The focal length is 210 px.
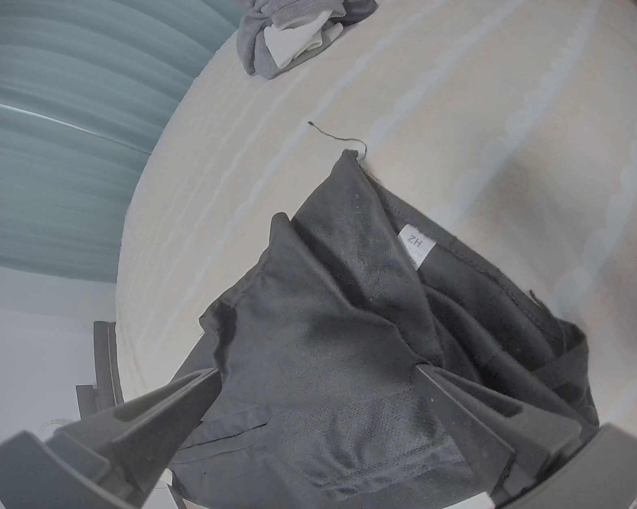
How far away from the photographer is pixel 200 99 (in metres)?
0.500

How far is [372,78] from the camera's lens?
6.15 inches

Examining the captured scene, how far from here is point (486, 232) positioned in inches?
3.79

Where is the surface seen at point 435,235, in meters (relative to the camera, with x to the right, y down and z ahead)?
(0.065, -0.011, 0.109)

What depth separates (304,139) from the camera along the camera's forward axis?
0.185 meters

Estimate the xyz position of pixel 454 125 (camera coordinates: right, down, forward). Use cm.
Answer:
(9.0, -8.6, 11.3)

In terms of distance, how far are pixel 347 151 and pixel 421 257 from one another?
0.292ft

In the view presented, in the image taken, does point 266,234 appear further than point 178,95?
No

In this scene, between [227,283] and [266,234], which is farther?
[227,283]

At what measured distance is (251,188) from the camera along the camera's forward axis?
0.218 metres

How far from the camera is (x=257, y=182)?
21.3 centimetres

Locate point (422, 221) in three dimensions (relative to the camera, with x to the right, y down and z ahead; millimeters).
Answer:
(60, -19, 115)

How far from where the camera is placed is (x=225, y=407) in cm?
16.6

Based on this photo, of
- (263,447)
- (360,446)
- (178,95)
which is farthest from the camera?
(178,95)

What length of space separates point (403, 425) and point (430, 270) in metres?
0.083

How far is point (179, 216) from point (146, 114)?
1292mm

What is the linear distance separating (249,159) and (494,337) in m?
0.273

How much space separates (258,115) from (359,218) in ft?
0.742

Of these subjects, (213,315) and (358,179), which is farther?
(213,315)

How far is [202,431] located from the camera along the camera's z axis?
0.185 metres

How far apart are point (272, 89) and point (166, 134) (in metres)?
0.855

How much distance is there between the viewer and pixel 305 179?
17.4cm

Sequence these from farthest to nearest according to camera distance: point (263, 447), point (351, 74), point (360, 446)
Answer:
point (351, 74) > point (263, 447) > point (360, 446)
